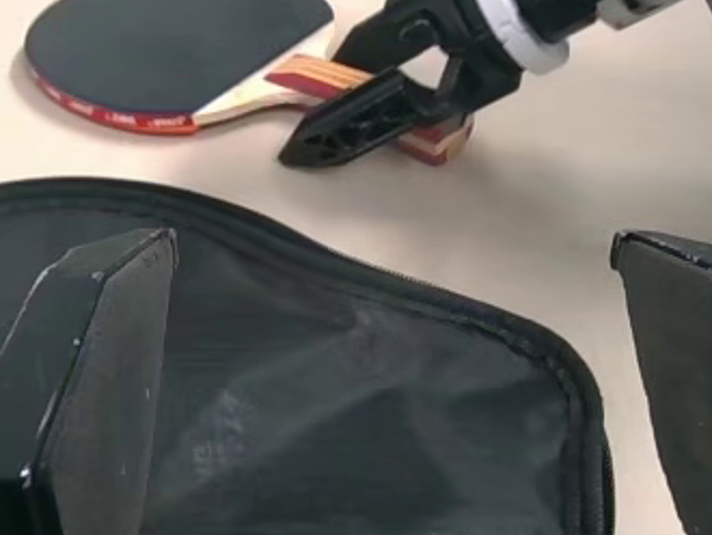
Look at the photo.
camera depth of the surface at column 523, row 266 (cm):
32.1
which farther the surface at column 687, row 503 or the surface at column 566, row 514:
surface at column 566, row 514
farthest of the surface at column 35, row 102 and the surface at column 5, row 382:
surface at column 35, row 102
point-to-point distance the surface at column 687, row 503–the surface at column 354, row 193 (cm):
27.5
